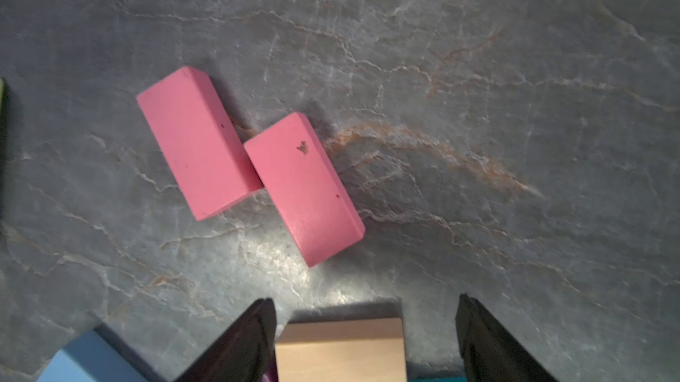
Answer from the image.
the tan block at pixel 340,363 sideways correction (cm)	1 to the left
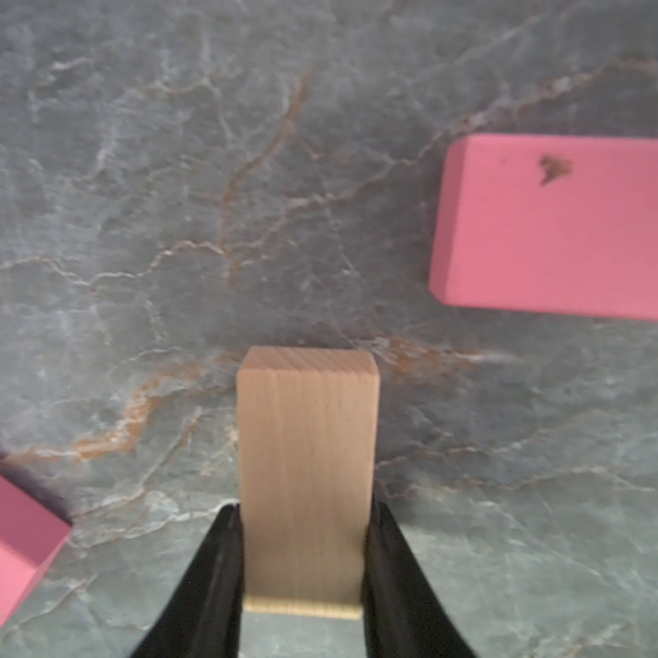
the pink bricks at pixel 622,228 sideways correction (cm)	6 to the right
